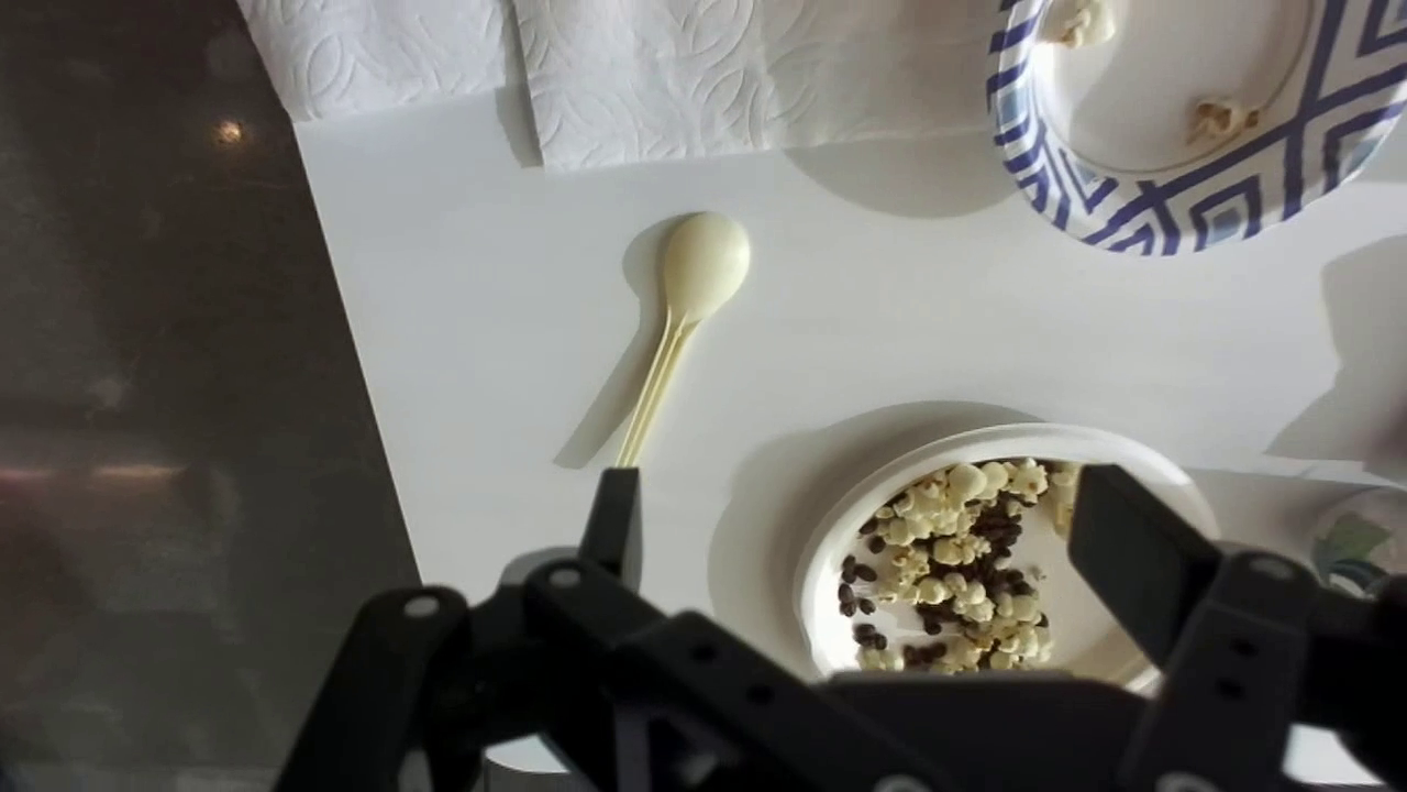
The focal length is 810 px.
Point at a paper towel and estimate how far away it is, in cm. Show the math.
Position in the image: (364, 56)
Endpoints: (264, 60), (518, 60)
Size in the image = 518 − 264 = 254 px
Real size ≈ 10.1 cm
Depth = focal length × real size ÷ size in the image = 810 × 10.1 ÷ 254 = 32.2 cm
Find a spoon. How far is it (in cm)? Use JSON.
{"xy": [710, 251], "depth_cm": 35.5}
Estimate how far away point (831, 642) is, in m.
0.46
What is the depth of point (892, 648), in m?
0.47
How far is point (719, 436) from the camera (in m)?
0.41
